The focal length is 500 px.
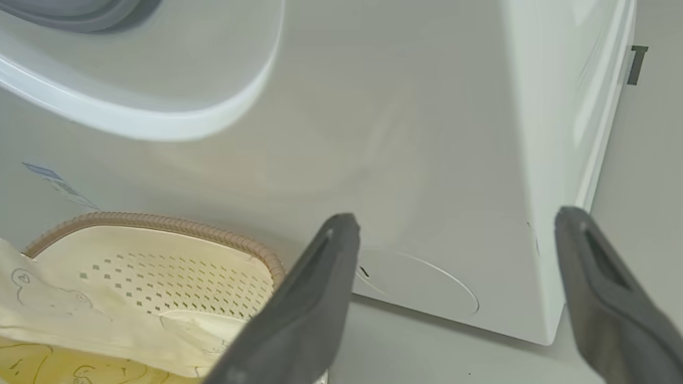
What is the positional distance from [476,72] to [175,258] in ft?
1.23

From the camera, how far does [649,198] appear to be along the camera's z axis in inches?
16.67

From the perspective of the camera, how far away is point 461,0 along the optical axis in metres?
0.16

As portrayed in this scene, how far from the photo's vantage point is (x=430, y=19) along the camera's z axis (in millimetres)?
172

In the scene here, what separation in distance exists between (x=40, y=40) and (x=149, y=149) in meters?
0.10

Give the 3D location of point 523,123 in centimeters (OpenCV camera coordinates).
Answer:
(7.4, -2.8, 19.0)

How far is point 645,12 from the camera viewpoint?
582 mm

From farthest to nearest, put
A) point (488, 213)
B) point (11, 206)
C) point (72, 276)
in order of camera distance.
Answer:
1. point (11, 206)
2. point (72, 276)
3. point (488, 213)

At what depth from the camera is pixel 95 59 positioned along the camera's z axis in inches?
14.62

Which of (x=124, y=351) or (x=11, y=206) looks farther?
(x=11, y=206)

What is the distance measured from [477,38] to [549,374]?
12.02 inches

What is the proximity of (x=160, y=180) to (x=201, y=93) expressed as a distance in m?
0.13

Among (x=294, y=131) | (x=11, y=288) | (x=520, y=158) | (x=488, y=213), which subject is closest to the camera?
(x=520, y=158)

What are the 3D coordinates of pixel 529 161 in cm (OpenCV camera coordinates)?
(8.3, -1.3, 20.7)

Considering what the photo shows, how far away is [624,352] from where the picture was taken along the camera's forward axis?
0.07 meters

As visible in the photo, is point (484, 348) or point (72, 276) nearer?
point (484, 348)

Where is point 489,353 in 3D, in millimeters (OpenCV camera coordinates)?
(121, 134, 399)

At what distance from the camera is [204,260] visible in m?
0.46

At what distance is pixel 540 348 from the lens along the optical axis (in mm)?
384

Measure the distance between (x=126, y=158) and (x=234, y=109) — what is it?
0.17 m

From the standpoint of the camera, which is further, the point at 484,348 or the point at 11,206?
the point at 11,206

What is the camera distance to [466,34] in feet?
0.55

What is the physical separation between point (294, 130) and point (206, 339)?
0.29 m
